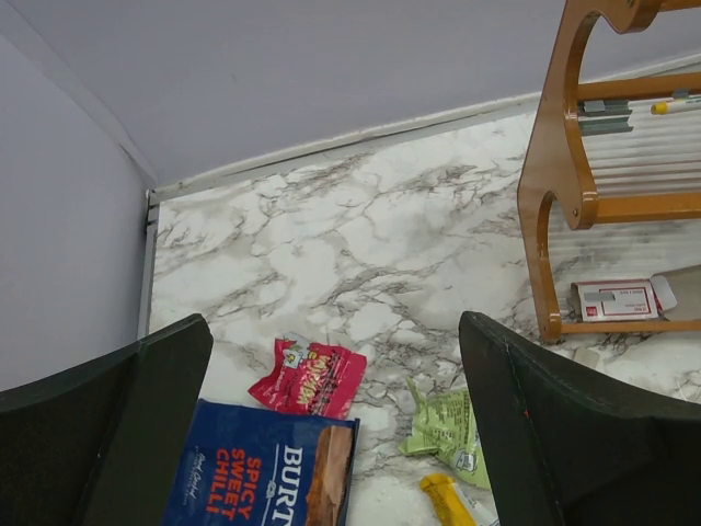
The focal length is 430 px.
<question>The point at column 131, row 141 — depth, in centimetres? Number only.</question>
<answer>57.8</answer>
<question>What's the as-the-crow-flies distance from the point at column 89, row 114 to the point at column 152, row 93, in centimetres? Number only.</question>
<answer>8.4</answer>
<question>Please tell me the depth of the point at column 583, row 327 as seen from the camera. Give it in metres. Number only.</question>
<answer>0.404</answer>
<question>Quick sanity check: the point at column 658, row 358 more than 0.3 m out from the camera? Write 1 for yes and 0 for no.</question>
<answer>1</answer>
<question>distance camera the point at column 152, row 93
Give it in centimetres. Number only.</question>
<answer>52.4</answer>
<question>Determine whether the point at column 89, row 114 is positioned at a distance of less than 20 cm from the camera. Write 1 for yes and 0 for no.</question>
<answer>0</answer>
